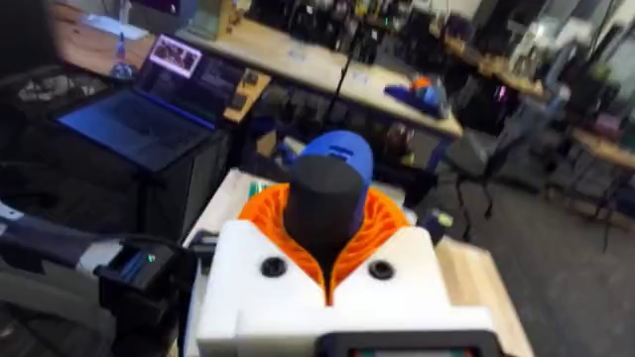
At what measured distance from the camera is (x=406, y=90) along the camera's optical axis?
258.5 centimetres

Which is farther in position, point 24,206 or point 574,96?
point 574,96

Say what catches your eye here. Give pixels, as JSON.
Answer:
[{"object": "blue screwdriver", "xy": [332, 164]}]

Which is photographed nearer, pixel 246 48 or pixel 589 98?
pixel 246 48

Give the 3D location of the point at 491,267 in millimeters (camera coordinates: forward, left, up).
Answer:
(987, -461, -258)

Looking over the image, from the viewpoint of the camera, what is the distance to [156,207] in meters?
1.636

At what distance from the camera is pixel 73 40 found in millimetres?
1557

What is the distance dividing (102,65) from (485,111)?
17.115ft

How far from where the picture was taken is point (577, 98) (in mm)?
4740

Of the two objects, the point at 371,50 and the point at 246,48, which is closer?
the point at 246,48

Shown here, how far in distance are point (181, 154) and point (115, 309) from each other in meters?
0.592

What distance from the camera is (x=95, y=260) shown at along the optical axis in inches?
15.89

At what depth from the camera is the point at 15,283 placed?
42.2 cm

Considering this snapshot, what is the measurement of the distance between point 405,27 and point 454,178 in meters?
3.273

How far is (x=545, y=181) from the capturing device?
4.306 metres

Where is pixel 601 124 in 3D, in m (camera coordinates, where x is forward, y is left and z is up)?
(4.605, -3.554, 0.616)

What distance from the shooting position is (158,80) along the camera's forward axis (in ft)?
3.636

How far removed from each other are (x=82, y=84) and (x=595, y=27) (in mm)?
6033
